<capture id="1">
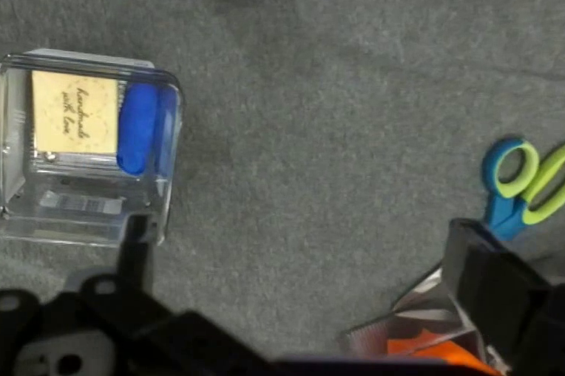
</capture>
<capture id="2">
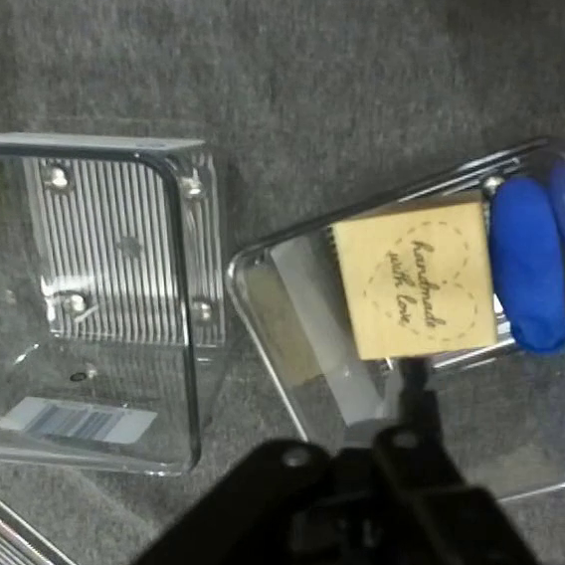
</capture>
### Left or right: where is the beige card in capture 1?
Left.

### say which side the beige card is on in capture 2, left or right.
Right.

